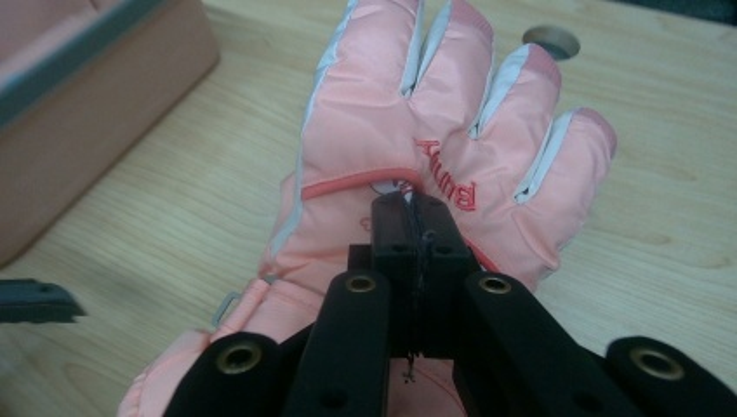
the spot at pixel (40, 110) range from camera ... 0.215 m
the spot at pixel (94, 138) z-depth ... 0.254 m
measured distance the spot at pixel (40, 110) to the spot at pixel (576, 141) ... 0.275 m
the spot at pixel (576, 141) depth estimate ... 0.132 m
the spot at pixel (228, 115) camera distance ... 0.303 m
the spot at pixel (157, 231) distance from lens ... 0.251 m
Distance (the spot at pixel (124, 132), the spot at pixel (94, 138)) ... 0.023 m
